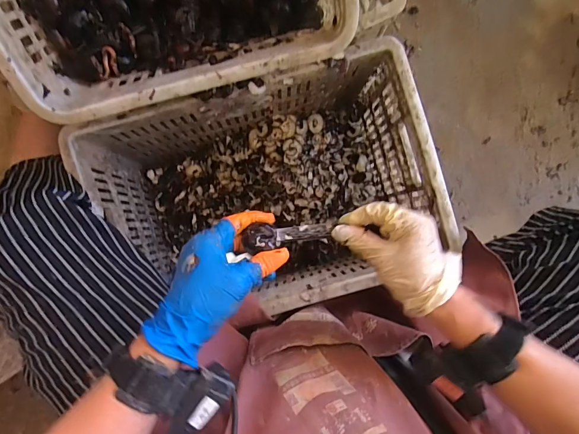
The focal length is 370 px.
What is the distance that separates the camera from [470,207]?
0.767 metres

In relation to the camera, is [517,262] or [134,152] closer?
[517,262]

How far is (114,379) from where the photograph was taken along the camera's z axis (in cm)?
27.8

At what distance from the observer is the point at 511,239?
48.3cm

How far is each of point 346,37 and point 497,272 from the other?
320 millimetres

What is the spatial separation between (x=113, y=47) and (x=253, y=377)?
0.401 m

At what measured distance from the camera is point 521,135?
30.72 inches

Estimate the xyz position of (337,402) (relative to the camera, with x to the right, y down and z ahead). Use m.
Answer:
(0.043, 0.166, 0.329)

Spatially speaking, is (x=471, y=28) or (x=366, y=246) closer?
(x=366, y=246)

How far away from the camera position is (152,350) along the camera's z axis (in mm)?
283

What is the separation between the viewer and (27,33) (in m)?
0.386

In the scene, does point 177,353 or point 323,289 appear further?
point 323,289

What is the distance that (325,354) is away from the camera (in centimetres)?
39.4

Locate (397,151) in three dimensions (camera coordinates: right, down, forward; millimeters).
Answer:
(168, -102, 569)

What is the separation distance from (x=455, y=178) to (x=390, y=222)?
0.512 m

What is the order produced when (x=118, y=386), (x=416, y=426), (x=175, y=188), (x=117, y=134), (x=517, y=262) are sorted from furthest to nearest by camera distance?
(x=175, y=188)
(x=117, y=134)
(x=517, y=262)
(x=416, y=426)
(x=118, y=386)

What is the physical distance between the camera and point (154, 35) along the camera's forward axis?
432 millimetres

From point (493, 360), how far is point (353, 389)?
0.125m

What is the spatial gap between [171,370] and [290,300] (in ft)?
0.716

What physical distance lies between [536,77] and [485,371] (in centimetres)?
73.3

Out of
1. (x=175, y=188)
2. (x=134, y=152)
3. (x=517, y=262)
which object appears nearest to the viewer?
(x=517, y=262)

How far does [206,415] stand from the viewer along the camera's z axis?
0.974 feet

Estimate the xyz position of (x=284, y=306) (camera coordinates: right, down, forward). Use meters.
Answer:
(-0.007, 0.117, 0.480)
